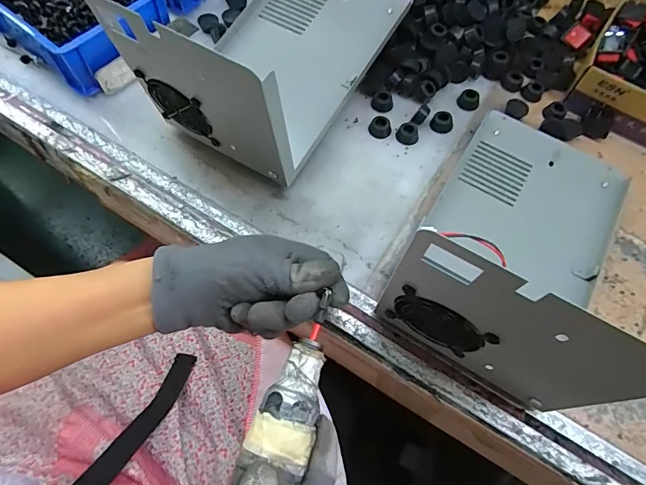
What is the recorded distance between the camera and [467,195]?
0.421 metres

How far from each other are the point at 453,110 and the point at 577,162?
0.460ft

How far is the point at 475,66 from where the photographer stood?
48.8cm

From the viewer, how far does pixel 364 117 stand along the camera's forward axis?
0.475m

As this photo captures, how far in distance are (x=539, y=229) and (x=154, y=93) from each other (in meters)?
0.376

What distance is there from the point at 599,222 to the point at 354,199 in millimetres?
233

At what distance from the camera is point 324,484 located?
25.4 centimetres

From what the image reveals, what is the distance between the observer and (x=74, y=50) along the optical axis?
42.4 centimetres

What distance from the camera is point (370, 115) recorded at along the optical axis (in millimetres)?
478

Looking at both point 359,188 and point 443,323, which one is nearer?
point 443,323

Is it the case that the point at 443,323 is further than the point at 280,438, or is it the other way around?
the point at 443,323

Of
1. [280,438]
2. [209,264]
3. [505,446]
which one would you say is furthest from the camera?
[505,446]

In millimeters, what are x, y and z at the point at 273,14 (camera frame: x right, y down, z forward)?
(-56, -260, 485)

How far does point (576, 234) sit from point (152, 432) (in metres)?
0.440

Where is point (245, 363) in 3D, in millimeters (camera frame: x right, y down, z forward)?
(-87, 135, 475)

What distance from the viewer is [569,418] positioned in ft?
1.119

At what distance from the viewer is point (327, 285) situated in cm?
30.9

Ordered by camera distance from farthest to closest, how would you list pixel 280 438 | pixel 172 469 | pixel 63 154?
pixel 63 154, pixel 172 469, pixel 280 438

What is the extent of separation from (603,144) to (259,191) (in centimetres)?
37.5

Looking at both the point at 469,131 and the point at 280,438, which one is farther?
the point at 469,131

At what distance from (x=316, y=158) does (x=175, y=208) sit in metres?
0.150

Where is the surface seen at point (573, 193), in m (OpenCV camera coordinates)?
(0.245, -0.048, 0.417)

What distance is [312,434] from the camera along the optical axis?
0.892ft
